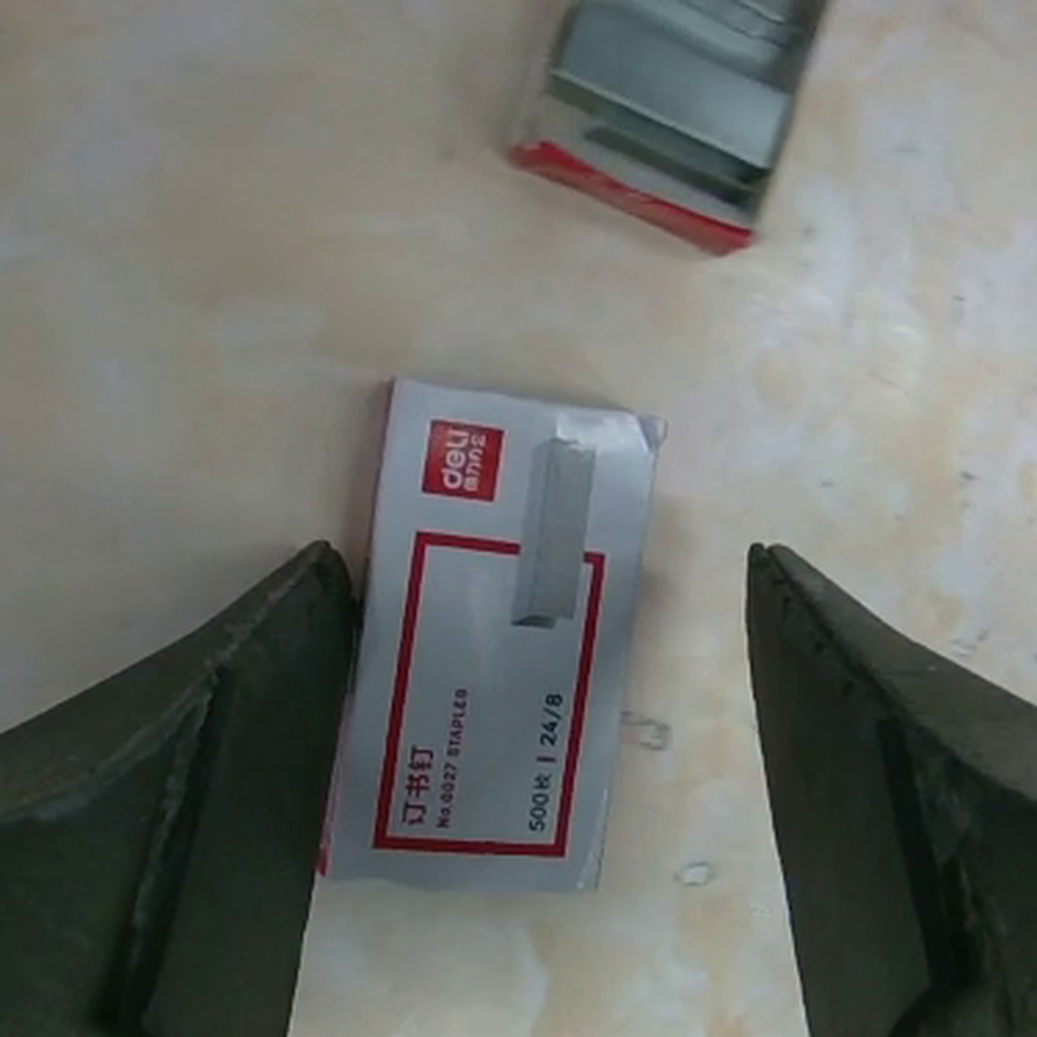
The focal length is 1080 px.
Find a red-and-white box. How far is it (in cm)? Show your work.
Pixel: (514, 503)
Endpoints: (458, 885), (528, 402)
Apparent size = √((528 − 458)² + (885 − 402)²) = 488 px
Real size ≈ 6.9 cm
Distance from the camera = focal length × real size ÷ apparent size = 1080 × 6.9 ÷ 488 = 15.3 cm
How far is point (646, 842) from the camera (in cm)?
16.6
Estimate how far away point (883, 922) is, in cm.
8.7
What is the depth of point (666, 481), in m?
0.17
